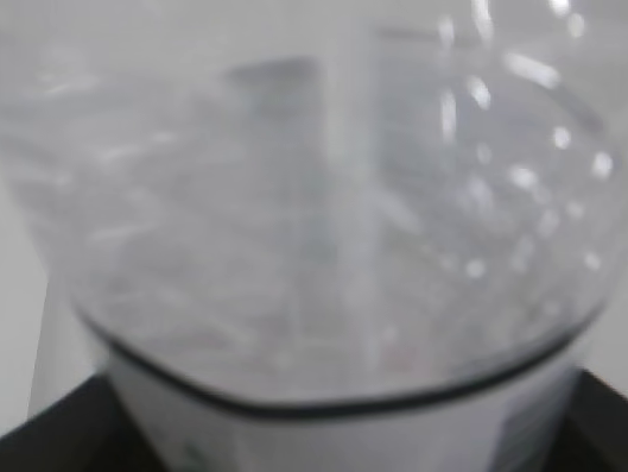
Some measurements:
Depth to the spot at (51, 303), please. ~441 millimetres
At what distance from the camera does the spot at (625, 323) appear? ~320 millimetres
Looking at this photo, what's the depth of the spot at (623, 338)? ~319 millimetres
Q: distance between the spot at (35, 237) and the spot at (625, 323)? ~368 millimetres
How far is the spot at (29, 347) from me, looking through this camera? ~406 millimetres
